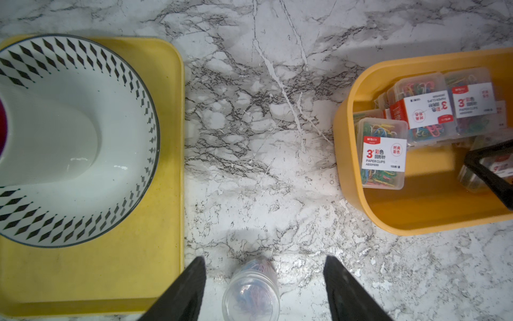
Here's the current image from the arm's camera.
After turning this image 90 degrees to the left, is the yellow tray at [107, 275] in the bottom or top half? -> bottom
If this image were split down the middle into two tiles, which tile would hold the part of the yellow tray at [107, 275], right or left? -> left
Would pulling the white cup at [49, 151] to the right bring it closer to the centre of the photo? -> yes
